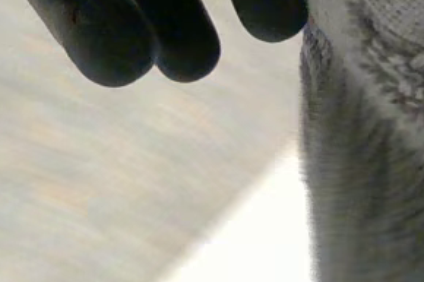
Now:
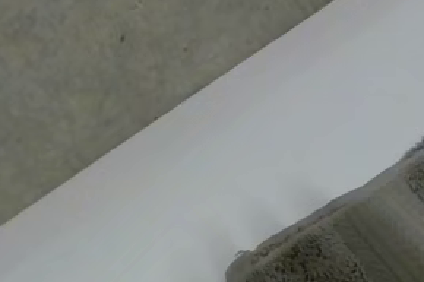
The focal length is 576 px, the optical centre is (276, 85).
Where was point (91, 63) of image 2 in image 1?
[150, 193]
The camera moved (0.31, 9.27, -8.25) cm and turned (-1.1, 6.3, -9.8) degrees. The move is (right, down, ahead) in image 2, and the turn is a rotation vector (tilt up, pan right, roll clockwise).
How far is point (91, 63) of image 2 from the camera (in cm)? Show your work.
In image 1: (150, 193)
Lens distortion: small
Without the rotation = (150, 193) rotated by (1.1, -6.3, 9.8) degrees = (66, 156)
Parallax in y = 156 − 63 = 93 px
Pixels from centre = 156 − 85 = 71 px
Depth = (focal length × move down − pixels from centre × move ahead) ÷ parallax = (576 × 9.27 − 71 × (-8.25)) ÷ 93 = (5339.52 − (-585.75)) ÷ 93 = 5925.27 ÷ 93 = 63.7 cm
